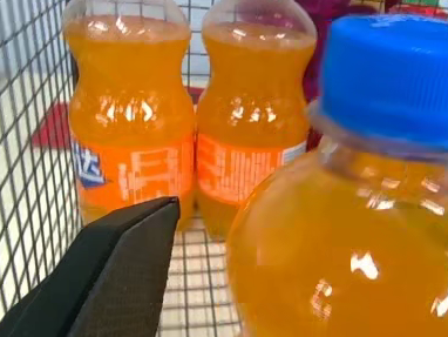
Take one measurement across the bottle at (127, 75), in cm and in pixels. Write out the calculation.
True size ≈ 5.1 cm
Edges: (79, 78), (179, 72)
Size in pixels = √((179 − 79)² + (78 − 72)²) = 100 px
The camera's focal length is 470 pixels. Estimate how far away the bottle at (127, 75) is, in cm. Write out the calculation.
Depth = focal length × true size ÷ size in pixels = 470 × 5.1 ÷ 100 = 24.0 cm
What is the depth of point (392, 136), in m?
0.070
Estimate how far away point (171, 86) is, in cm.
24.1
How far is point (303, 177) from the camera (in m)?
0.085
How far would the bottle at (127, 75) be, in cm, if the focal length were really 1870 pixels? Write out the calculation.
Depth = focal length × true size ÷ size in pixels = 1870 × 5.1 ÷ 100 = 95.4 cm
